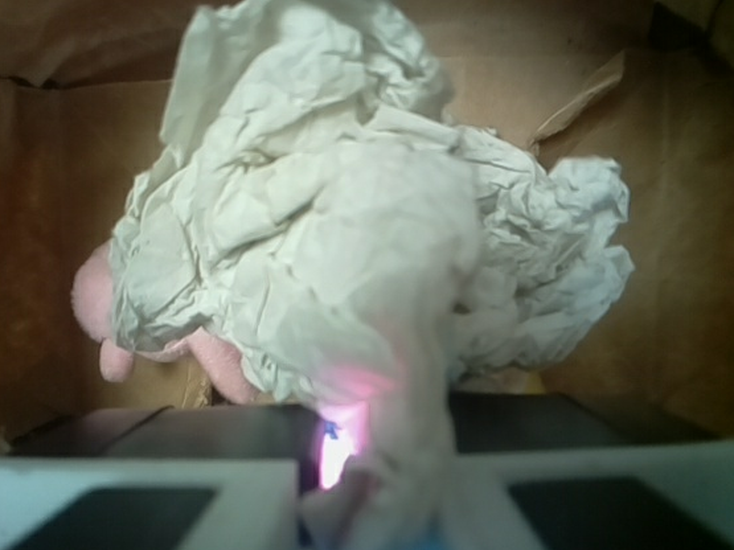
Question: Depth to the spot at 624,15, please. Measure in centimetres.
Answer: 12.5 cm

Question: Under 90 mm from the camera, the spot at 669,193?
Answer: nope

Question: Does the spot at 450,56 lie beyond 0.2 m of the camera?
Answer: nope

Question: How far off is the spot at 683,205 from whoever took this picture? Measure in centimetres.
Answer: 14.0 cm

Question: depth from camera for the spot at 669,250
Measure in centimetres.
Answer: 14.4 cm

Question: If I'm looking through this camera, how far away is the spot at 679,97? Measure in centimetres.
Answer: 13.7 cm

